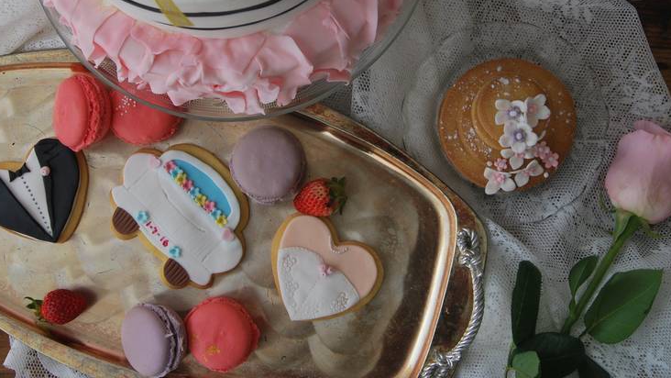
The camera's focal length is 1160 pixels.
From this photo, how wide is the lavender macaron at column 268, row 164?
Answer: 47 mm
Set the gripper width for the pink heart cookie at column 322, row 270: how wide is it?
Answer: 67 mm
